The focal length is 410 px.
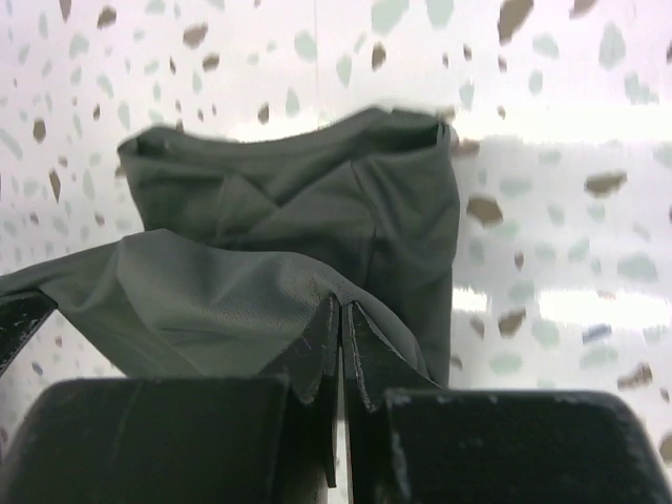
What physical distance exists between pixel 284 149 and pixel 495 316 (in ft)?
0.553

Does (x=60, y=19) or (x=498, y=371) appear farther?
(x=60, y=19)

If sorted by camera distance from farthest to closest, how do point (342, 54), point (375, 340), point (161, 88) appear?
1. point (161, 88)
2. point (342, 54)
3. point (375, 340)

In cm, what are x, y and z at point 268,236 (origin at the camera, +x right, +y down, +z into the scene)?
(-5.0, -1.4, 27.2)

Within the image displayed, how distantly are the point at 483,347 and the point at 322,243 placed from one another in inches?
4.73

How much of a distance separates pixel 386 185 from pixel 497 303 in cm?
9.8

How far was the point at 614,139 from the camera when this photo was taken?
21.0 cm

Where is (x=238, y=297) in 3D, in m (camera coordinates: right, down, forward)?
(-0.049, 0.018, 0.193)

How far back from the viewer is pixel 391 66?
237 millimetres

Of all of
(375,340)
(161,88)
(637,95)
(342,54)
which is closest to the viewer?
(375,340)

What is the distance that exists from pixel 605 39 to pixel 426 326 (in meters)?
0.178

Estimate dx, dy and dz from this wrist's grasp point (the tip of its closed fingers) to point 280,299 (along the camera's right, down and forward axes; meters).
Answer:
(-0.028, 0.001, 0.041)

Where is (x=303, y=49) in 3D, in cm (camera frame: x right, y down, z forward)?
(-2.5, -12.8, 25.1)

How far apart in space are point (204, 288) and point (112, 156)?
185 millimetres

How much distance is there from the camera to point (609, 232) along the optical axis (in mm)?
221

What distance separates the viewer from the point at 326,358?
89 mm

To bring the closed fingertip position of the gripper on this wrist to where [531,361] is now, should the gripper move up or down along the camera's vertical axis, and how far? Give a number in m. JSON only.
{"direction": "down", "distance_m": 0.045}

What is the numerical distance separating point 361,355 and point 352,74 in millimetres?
203

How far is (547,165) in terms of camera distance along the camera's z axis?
223 millimetres

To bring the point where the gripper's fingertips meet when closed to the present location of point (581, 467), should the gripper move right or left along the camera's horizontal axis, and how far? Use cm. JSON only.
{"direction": "right", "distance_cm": 1.8}

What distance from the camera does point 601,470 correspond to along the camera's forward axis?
2.9 centimetres

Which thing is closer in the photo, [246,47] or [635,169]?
[635,169]

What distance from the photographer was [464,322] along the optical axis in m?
0.259

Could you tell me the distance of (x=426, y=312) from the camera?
254 mm

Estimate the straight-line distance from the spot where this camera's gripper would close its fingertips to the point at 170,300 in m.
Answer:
0.100

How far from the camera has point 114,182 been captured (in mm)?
324
